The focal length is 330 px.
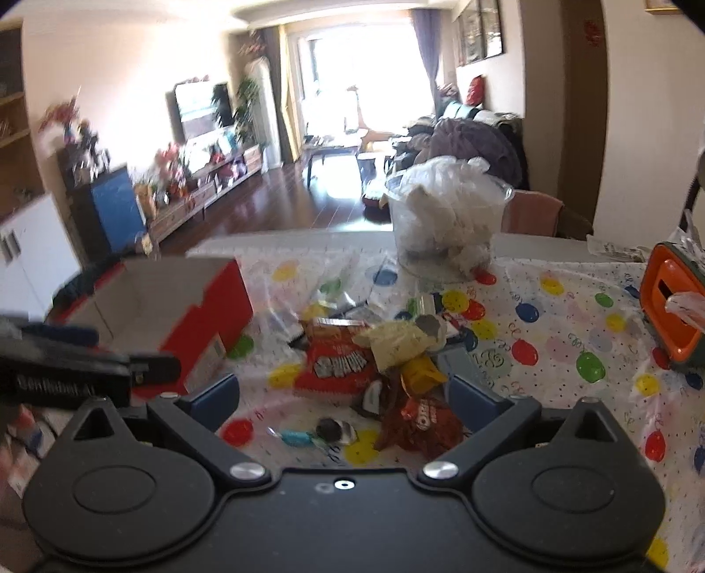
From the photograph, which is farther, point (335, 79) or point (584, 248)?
point (335, 79)

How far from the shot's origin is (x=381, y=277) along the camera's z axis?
57.4 centimetres

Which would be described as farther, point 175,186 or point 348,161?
point 348,161

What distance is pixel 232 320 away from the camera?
18.27 inches

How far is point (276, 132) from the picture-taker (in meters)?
4.461

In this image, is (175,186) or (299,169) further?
(299,169)

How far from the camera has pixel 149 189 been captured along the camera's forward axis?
2313 millimetres

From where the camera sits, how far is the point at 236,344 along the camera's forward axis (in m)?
0.470

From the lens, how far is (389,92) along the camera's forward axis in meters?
3.945

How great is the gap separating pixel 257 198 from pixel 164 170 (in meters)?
1.147

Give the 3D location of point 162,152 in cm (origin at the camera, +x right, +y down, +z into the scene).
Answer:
(-186.1, -149.8, 271.9)

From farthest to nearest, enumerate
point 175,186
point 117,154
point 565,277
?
point 175,186, point 117,154, point 565,277

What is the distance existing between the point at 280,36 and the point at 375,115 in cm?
191.3

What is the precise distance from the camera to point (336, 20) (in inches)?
134.70

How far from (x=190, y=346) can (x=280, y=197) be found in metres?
3.404

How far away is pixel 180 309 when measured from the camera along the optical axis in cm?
55.2

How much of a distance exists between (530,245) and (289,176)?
4016mm

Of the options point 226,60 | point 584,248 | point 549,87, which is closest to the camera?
point 584,248

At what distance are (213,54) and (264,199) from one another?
2.242 m

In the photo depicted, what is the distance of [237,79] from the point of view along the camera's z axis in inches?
147.91

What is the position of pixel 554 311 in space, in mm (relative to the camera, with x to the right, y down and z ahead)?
(332, 18, 446)

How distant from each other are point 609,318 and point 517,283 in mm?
181

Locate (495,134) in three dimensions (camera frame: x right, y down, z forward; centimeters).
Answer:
(90.3, -99.7, 164.5)
